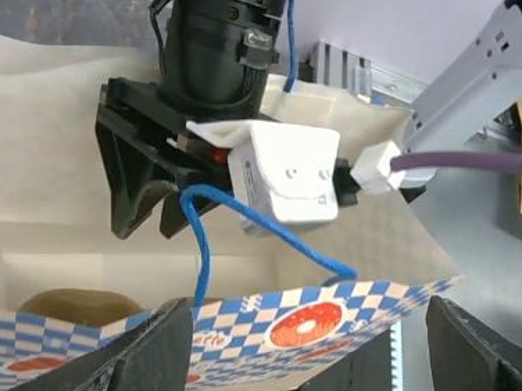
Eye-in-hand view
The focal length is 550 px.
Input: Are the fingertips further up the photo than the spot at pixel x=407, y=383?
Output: yes
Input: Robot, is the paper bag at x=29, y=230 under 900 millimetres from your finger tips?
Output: yes
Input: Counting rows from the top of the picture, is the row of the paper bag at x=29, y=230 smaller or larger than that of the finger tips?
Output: smaller
